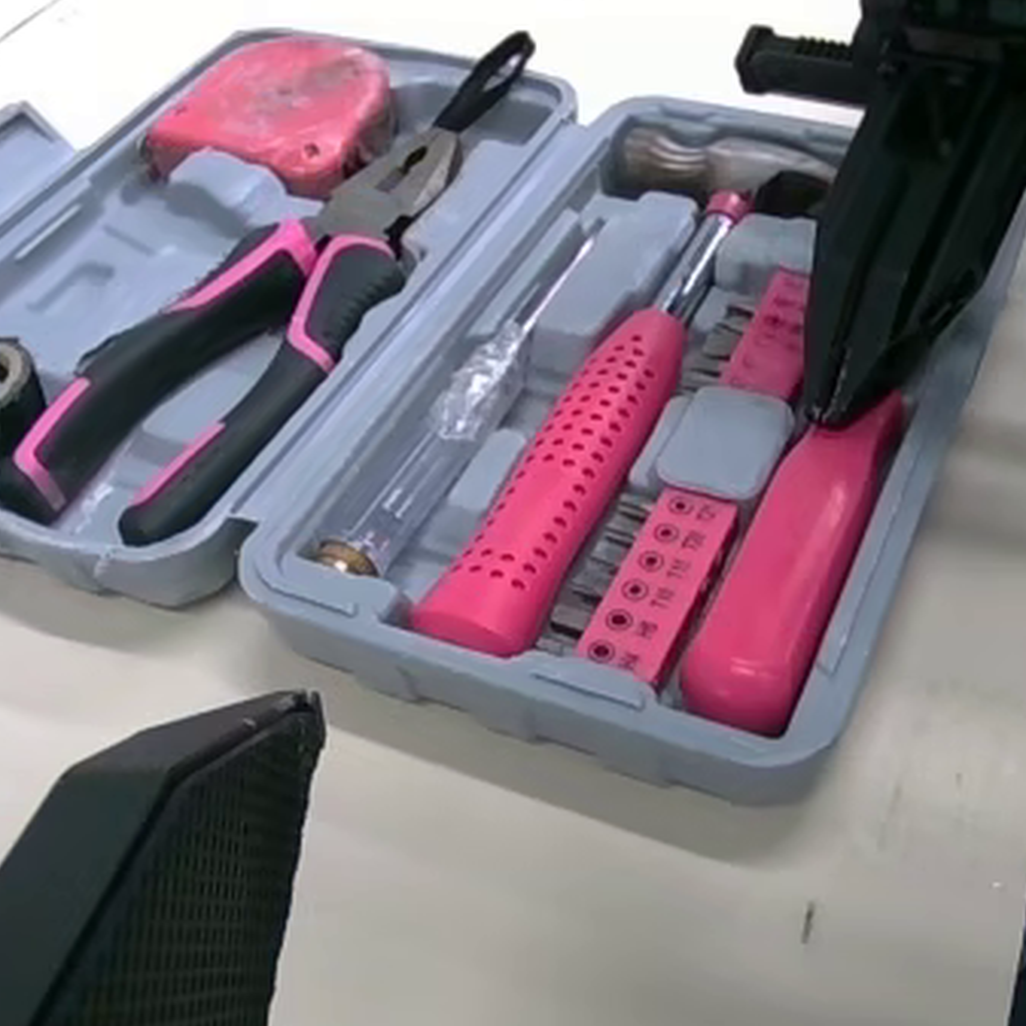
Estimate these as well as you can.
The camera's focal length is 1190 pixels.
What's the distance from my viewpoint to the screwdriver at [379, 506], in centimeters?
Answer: 24.7 centimeters
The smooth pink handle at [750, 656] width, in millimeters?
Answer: 20 millimeters
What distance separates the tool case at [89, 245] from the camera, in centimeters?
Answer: 32.3 centimeters
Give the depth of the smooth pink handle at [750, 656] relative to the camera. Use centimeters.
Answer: 21.0 centimeters
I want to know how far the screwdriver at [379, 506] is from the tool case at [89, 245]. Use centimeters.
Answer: 14.6 centimeters
